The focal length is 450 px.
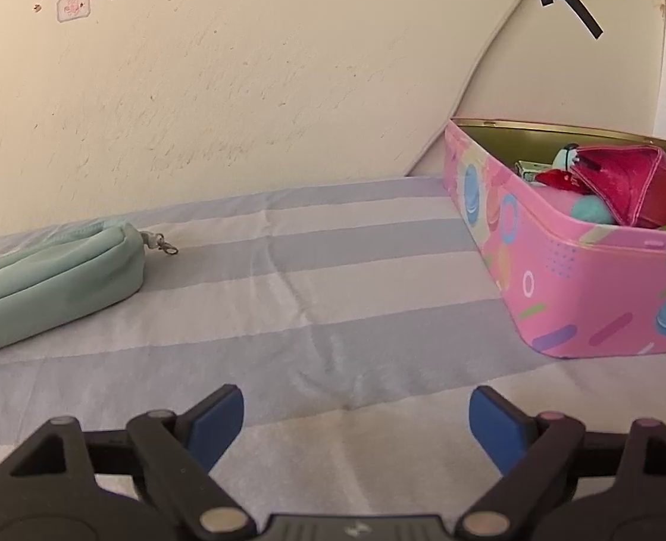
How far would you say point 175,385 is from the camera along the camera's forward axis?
188 mm

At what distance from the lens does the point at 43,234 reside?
36.8 centimetres

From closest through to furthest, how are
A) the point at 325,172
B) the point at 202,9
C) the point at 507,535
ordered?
the point at 507,535, the point at 202,9, the point at 325,172

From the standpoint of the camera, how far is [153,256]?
30.4cm

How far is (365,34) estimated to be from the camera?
384 mm

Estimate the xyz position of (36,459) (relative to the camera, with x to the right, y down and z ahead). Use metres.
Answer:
(-0.063, 0.038, 0.072)

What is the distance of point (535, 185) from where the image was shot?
27.0 cm

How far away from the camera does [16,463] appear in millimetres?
66

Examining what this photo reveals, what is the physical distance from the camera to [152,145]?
388 millimetres

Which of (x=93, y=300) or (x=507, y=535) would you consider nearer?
(x=507, y=535)

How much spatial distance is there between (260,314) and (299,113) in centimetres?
24.6

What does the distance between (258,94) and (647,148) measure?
1.071 ft

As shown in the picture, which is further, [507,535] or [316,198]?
[316,198]

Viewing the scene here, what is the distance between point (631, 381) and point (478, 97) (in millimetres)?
360

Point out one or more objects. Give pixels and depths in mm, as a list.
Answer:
- red wallet (646, 185): 196 mm
- mint zip pouch (9, 298): 201 mm
- pink Macaron biscuit tin (632, 293): 170 mm

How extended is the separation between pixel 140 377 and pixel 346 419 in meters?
0.099

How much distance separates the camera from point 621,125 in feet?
1.637

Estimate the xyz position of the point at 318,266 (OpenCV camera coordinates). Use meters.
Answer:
(-0.009, -0.002, 0.279)
